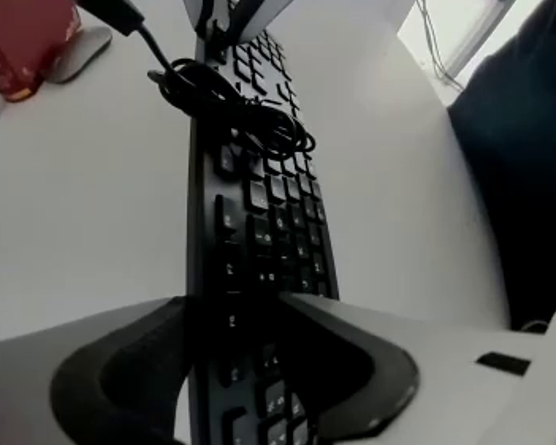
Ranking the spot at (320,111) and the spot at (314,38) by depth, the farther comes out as the spot at (314,38).
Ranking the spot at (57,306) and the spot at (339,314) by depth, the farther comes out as the spot at (57,306).
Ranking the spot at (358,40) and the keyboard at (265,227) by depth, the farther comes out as the spot at (358,40).
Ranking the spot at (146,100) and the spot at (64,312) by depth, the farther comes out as the spot at (146,100).
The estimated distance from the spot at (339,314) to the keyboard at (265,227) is 2.2 inches.
